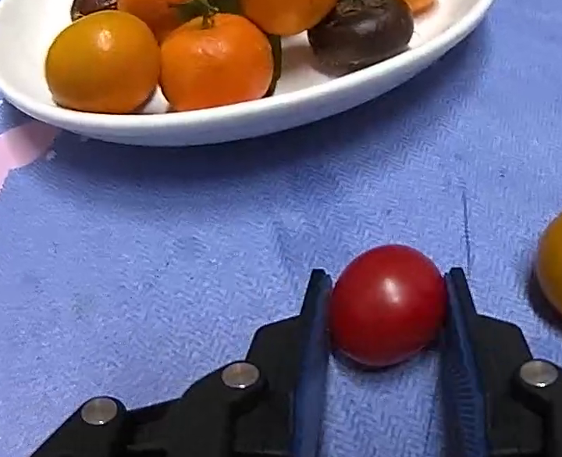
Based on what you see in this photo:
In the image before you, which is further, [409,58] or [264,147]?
[264,147]

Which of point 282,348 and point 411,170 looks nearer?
point 282,348

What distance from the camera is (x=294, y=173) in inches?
6.50

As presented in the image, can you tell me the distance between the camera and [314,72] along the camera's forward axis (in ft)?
0.596

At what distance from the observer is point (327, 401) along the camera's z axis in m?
0.122

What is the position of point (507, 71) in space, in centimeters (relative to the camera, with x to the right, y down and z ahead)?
(9.8, -6.8, 18.5)

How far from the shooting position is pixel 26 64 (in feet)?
0.608

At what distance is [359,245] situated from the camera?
14.7 cm

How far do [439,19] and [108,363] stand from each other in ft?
0.612

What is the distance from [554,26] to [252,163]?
0.173m

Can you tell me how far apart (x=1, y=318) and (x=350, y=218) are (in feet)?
0.414

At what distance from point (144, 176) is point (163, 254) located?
3.5 centimetres

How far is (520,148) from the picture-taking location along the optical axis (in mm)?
160

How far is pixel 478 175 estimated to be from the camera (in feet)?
0.512

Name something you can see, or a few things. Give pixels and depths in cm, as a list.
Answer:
- blue tablecloth (86, 247): 15.7 cm

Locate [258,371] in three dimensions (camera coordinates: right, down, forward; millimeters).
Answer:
(-5, 26, 86)

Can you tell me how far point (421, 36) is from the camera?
7.33 inches

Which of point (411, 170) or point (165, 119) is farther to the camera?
point (411, 170)
